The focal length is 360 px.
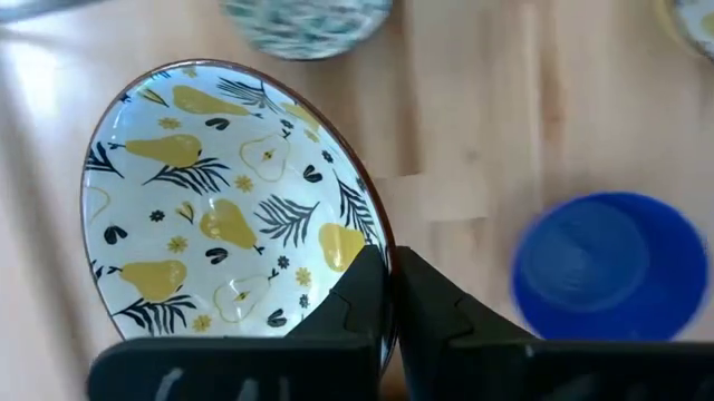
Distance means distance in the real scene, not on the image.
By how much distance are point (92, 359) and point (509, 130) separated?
48.9 centimetres

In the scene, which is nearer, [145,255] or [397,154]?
[145,255]

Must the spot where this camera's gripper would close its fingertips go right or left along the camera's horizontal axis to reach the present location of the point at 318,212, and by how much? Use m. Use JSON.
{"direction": "left", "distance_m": 0.026}

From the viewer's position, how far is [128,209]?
0.473 feet

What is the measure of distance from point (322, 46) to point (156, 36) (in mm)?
172

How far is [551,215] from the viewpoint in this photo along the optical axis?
0.921 ft

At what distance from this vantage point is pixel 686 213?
26.2cm

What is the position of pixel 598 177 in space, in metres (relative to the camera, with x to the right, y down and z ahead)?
(0.180, -0.020, 0.270)

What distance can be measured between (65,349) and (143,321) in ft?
1.223

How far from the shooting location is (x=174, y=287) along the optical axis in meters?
0.150

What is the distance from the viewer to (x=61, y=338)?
399 millimetres

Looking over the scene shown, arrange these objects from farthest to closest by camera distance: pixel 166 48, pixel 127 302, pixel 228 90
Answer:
pixel 166 48 → pixel 127 302 → pixel 228 90

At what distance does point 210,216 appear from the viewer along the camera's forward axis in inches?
6.05

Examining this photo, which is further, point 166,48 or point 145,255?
point 166,48

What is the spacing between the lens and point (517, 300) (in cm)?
29.0

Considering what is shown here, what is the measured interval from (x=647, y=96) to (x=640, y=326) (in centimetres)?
17.0

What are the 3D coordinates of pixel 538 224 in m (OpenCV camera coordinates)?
(0.141, 0.016, 0.284)

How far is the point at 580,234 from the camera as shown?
0.279 meters

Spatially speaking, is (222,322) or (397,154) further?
(397,154)

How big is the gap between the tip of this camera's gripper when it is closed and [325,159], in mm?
49

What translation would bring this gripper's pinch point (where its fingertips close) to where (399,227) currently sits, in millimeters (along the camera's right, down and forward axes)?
(24, 1, 197)

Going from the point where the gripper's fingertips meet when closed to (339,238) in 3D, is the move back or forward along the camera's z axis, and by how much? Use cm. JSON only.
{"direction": "forward", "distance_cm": 2.9}

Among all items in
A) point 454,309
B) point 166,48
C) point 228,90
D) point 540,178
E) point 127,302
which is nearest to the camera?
point 454,309

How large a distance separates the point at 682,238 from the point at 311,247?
0.903 feet

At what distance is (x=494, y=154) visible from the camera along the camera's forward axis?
282mm

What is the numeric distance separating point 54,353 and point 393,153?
44.2 cm

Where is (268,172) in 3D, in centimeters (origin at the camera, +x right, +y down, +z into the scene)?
(-3.7, -1.3, 14.6)
